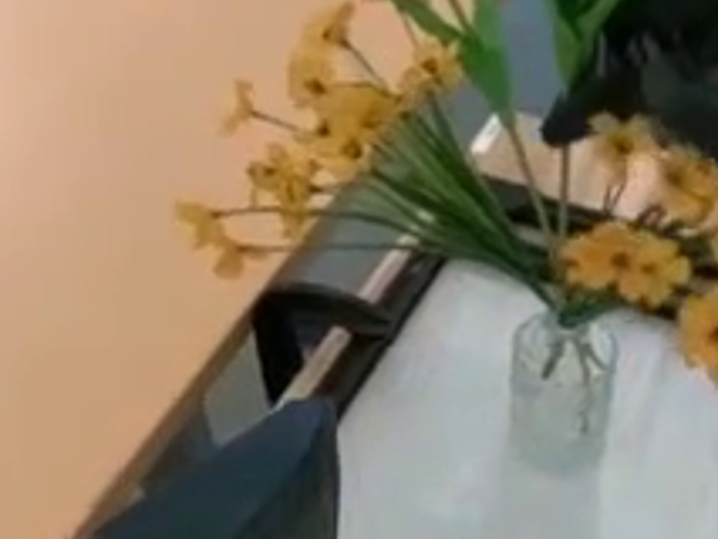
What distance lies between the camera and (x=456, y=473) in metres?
0.704

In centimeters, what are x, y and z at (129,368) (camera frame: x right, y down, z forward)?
(-15.3, 6.7, 75.6)

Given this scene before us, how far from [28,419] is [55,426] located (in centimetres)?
1.9

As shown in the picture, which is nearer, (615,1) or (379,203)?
(615,1)

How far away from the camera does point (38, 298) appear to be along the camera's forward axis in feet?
2.674

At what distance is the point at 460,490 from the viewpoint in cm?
69.5

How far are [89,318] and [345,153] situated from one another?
326 millimetres

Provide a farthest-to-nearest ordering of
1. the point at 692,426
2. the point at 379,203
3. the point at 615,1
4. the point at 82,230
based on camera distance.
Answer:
the point at 82,230, the point at 692,426, the point at 379,203, the point at 615,1

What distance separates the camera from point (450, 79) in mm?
554

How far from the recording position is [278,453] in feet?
0.307

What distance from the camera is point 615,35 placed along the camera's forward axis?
0.515 metres

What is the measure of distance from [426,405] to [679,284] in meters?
0.294

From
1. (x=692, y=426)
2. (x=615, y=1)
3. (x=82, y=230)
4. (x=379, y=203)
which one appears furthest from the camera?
(x=82, y=230)

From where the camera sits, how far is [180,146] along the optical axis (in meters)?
0.939

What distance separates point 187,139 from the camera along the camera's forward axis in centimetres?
94.7

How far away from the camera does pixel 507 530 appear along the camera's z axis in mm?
669

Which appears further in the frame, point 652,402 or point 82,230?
point 82,230

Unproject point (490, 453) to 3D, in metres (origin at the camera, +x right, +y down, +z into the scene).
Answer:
(0.088, 0.120, 0.714)

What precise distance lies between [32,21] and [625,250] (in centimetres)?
79.6

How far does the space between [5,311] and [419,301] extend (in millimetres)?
299

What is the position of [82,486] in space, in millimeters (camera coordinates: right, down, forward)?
(-167, 133, 688)

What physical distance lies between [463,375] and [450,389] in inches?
0.65
